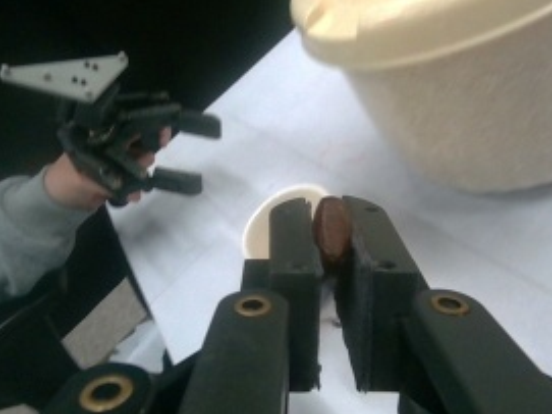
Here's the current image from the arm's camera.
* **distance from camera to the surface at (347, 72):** 0.252 meters
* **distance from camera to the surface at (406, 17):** 0.181 meters
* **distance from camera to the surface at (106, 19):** 1.108 meters
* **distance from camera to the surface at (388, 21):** 0.187 meters
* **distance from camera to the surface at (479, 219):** 0.276 meters
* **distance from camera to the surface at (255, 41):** 1.320 meters
